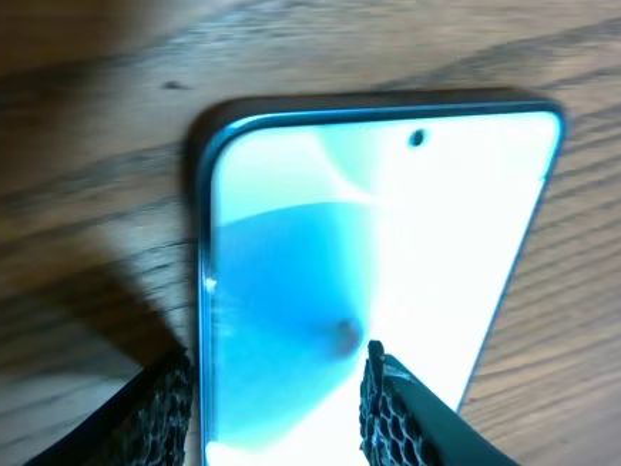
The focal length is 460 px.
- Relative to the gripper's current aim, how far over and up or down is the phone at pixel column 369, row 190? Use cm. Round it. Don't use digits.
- right: two centimetres and up: four centimetres
